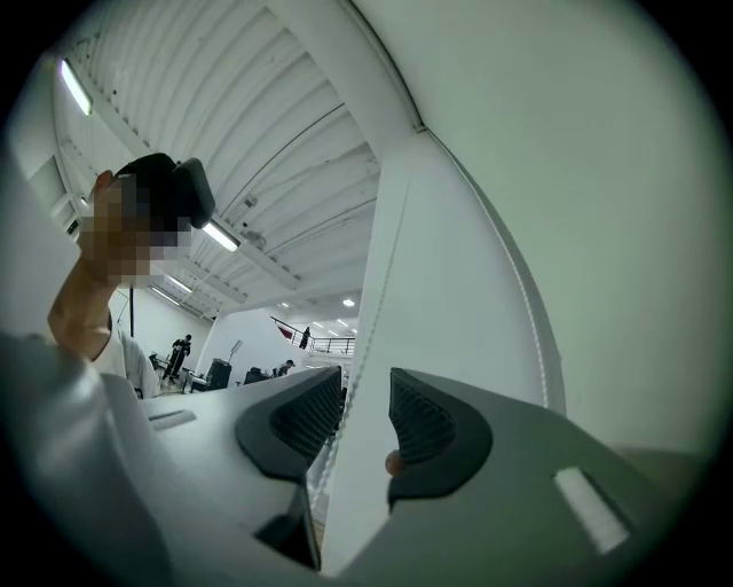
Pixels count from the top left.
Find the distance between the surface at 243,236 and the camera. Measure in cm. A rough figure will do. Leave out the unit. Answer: 173
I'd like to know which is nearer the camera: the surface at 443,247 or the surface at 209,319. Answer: surface at 443,247
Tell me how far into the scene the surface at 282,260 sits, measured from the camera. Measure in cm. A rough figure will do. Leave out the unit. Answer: 208
